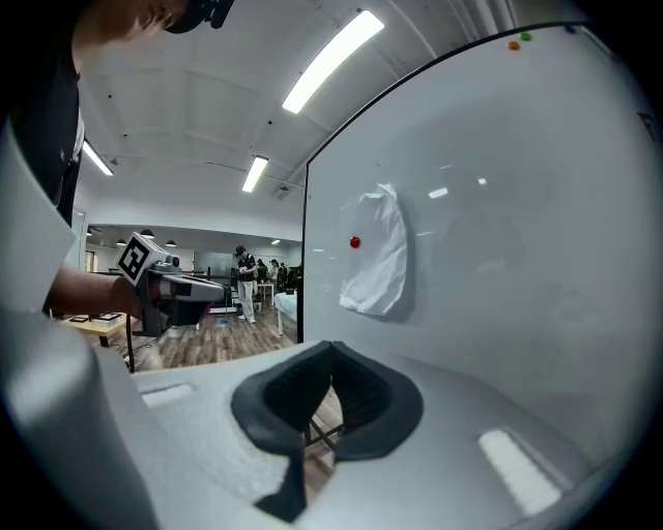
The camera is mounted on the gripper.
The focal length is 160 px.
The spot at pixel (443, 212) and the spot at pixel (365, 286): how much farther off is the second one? 0.122 metres
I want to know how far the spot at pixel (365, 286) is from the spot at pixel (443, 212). 0.224 metres
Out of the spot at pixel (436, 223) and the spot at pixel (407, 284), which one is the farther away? the spot at pixel (407, 284)
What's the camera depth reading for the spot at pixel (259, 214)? 4.042 metres
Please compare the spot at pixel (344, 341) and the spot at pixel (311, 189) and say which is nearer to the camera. the spot at pixel (344, 341)
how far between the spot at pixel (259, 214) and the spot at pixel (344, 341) 4.464 metres
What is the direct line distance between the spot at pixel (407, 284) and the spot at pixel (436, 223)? 0.129 metres
